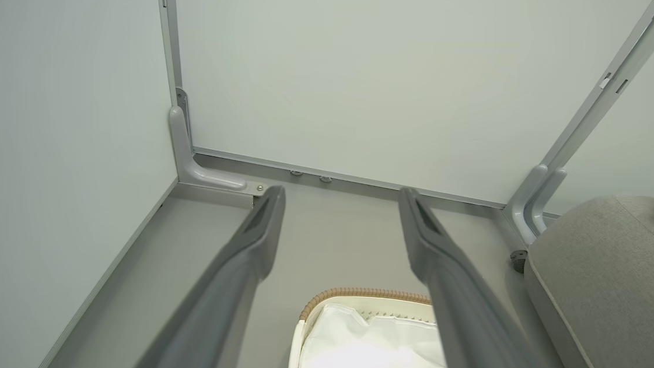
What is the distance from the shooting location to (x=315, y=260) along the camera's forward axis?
0.667 metres

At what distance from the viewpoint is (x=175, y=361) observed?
0.055 metres

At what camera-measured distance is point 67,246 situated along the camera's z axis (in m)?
0.373

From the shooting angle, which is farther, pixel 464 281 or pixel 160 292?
pixel 160 292

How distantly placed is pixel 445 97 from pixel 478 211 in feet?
1.498

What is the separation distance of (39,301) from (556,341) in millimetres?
869

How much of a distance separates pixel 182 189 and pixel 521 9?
0.885m

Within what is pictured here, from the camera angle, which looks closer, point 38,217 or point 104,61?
point 38,217

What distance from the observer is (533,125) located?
2.317ft

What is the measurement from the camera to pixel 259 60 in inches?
24.99

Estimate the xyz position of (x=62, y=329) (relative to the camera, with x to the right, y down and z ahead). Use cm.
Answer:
(-36.9, 20.4, 38.6)

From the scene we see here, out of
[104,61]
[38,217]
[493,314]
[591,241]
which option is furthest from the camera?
[591,241]

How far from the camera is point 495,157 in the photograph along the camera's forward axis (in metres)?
0.767

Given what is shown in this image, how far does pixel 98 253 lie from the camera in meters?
0.441

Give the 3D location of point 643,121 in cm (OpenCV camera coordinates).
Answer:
(82.9, -16.5, 68.2)

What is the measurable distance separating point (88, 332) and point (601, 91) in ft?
3.910

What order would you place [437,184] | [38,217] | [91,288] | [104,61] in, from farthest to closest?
[437,184] → [91,288] → [104,61] → [38,217]

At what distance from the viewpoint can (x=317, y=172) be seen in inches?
32.08

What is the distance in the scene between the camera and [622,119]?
68.4 cm

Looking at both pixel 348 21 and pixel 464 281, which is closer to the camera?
pixel 464 281

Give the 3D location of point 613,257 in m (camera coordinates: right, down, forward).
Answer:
(0.500, 0.129, 0.464)

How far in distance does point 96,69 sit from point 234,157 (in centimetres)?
43.9

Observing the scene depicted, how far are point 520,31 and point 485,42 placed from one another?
0.241 ft
